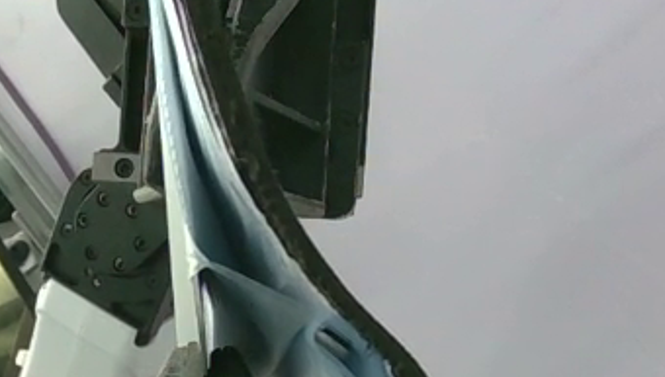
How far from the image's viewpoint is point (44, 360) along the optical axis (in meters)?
0.353

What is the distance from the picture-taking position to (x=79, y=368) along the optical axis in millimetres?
350

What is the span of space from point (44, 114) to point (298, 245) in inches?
25.74

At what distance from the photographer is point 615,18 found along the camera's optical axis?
1.892 feet

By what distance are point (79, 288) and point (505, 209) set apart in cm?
36.4

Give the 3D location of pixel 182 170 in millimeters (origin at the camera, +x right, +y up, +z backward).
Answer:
(-28, 3, -158)

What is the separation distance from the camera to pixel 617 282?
2.004ft

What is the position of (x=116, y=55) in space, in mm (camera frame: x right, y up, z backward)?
(-87, 53, -336)

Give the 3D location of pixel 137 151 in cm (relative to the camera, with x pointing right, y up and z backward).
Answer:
(-5.8, 1.1, -25.0)

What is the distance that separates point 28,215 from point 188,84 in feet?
2.067

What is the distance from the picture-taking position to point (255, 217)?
152mm

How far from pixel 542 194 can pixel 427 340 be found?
144mm

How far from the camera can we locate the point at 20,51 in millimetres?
738

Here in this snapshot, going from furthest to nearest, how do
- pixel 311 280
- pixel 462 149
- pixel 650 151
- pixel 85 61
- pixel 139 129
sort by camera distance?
pixel 85 61, pixel 462 149, pixel 650 151, pixel 139 129, pixel 311 280

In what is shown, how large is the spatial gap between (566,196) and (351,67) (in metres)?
0.396

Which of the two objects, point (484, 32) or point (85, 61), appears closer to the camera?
point (484, 32)

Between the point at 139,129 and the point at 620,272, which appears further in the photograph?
the point at 620,272

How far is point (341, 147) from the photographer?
0.242 metres

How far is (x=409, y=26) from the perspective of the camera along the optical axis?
24.42 inches

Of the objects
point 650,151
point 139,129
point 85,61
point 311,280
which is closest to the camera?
point 311,280

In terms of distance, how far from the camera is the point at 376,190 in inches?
25.81

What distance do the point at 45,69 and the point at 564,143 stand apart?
435 millimetres
